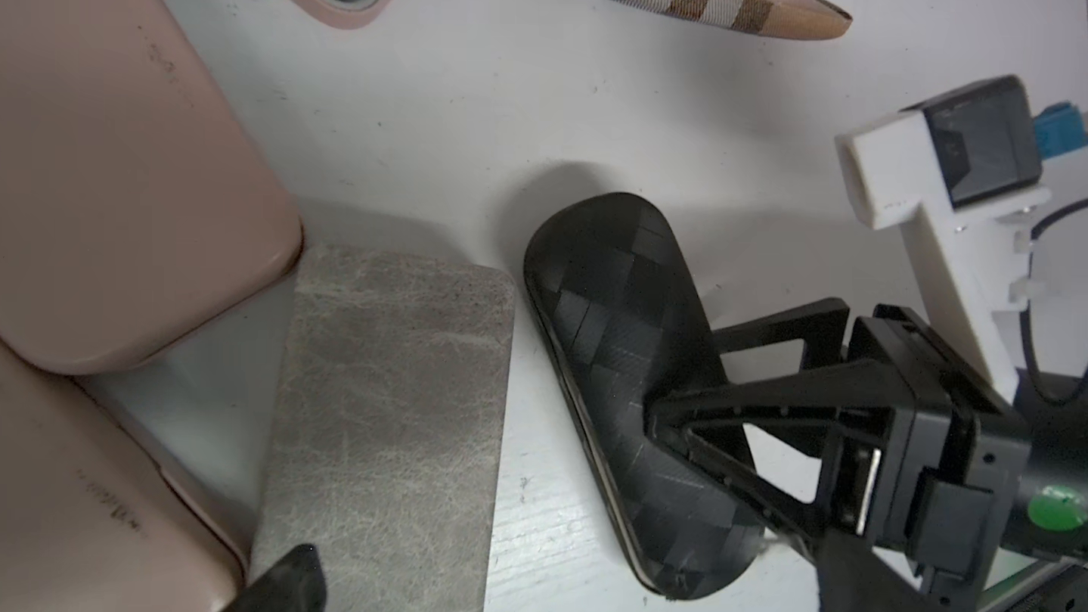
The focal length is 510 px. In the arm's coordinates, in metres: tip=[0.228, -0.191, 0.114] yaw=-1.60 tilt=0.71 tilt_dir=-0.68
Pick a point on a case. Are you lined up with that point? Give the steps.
Case: pixel (640, 396)
Going straight down, the gripper lands at: (470, 462)
Gap right in the picture ≈ 0.067 m
Gap up in the picture ≈ 0.015 m
Picture right, in the arm's axes = (cos(yaw), sin(yaw)) = (cos(-1.60), sin(-1.60)) = (-0.029, -1.000)
Picture up, in the arm's axes = (-sin(yaw), cos(yaw)) = (1.000, -0.029)
Move = gap right * picture right + gap up * picture up = 0.067 * (-0.029, -1.000) + 0.015 * (1.000, -0.029) = (0.013, -0.067) m
Target = tip + move = (0.228, -0.191) + (0.013, -0.067) = (0.241, -0.258) m
Length of the move = sqrt(0.013^2 + (-0.067)^2) = 0.068 m
Lined up (within 0.02 m)? 0.068 >= 0.02, so no
